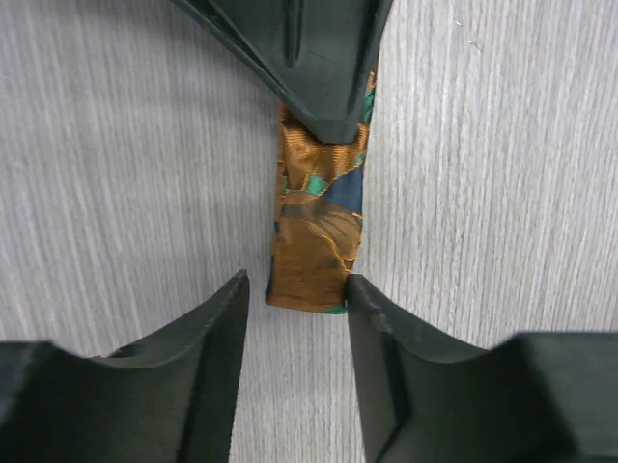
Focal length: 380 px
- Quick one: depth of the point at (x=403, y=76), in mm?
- Estimated at 147 mm.
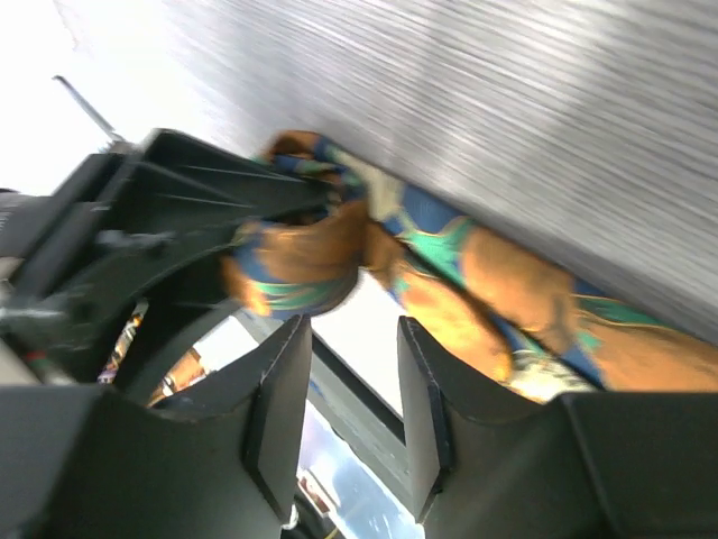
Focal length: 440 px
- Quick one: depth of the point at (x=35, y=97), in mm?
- Estimated at 646 mm.
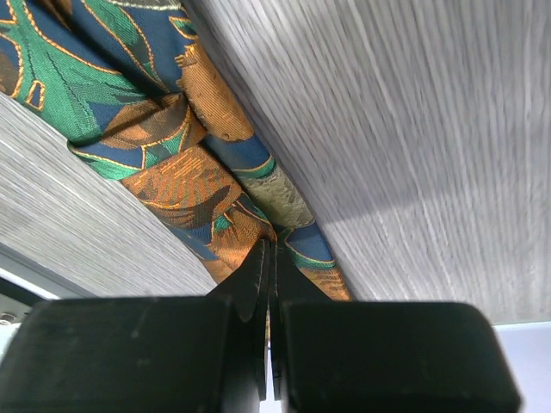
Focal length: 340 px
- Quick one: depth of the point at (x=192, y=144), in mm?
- Estimated at 110 mm.
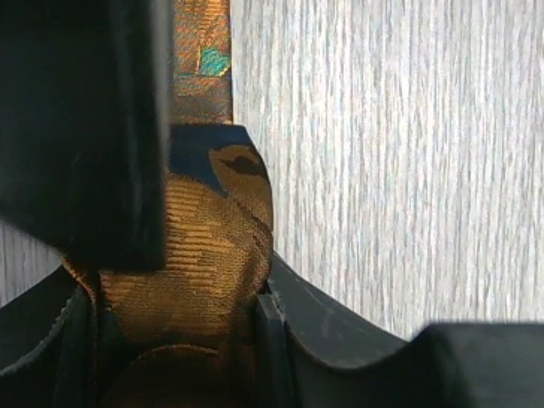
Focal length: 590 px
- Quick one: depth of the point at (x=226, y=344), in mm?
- Estimated at 110 mm.
